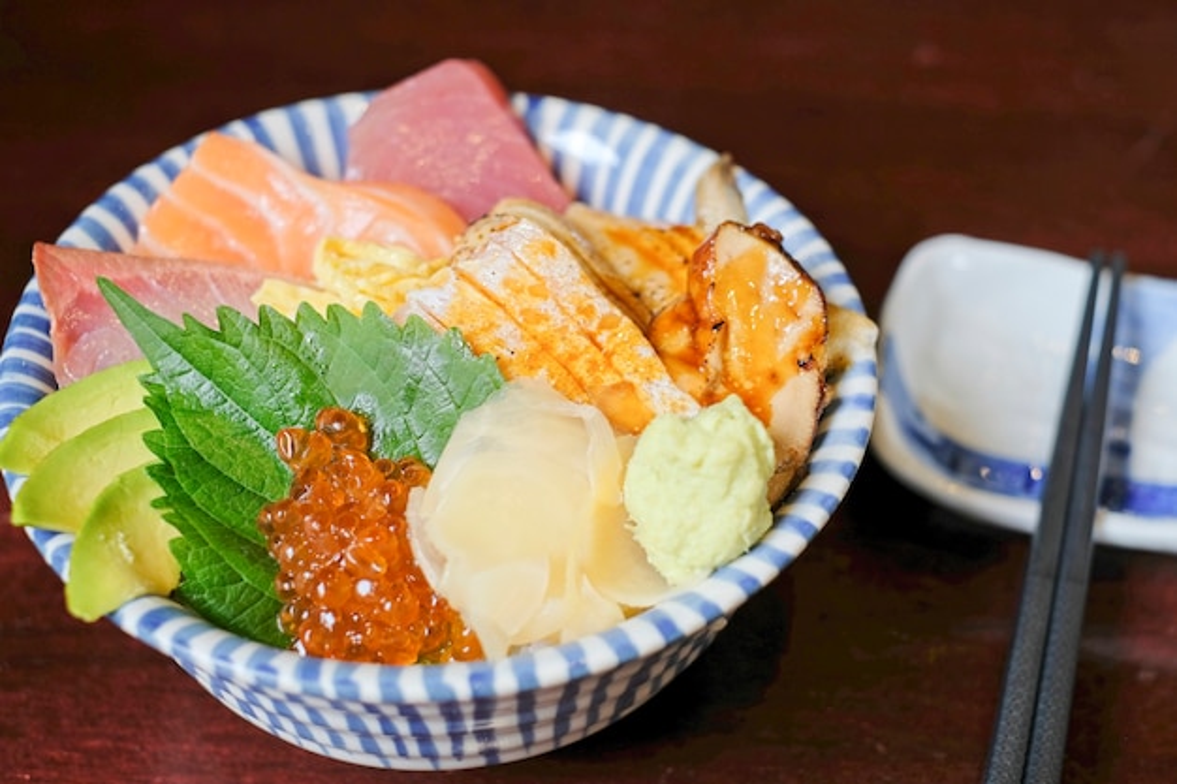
Can you estimate how wide the green shiso leaf at 267,399 actually is?
Options: 4.8 inches | 2.7 inches
2.7 inches
What's the distance to the orange fish roe at 354,553 from the camera position?
Options: 38.9 inches | 25.9 inches | 11.5 inches | 17.2 inches
11.5 inches
Jaw opening for the avocado slice at 121,549, in inches?
0.7 inches.
How far do you reckon the salmon sashimi slice at 284,211 is from the avocado slice at 121,549?
Options: 4.1 inches | 0.9 inches | 2.0 inches | 0.5 inches
4.1 inches
